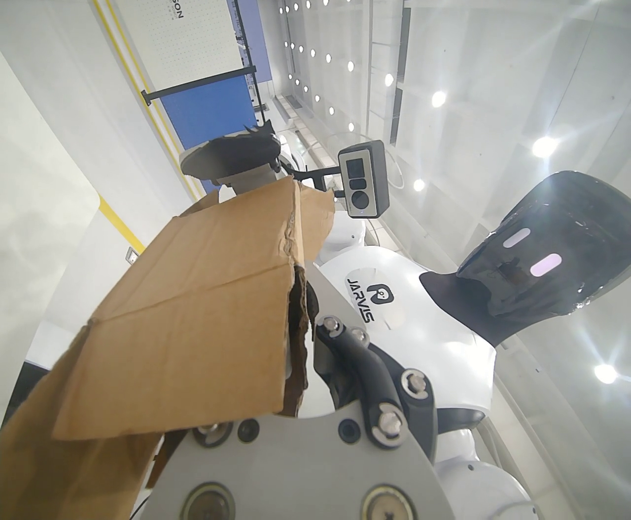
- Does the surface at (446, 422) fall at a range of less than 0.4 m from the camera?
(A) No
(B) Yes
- B
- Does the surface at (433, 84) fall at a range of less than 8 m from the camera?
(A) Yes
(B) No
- A
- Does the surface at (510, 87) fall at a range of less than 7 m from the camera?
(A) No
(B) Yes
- B
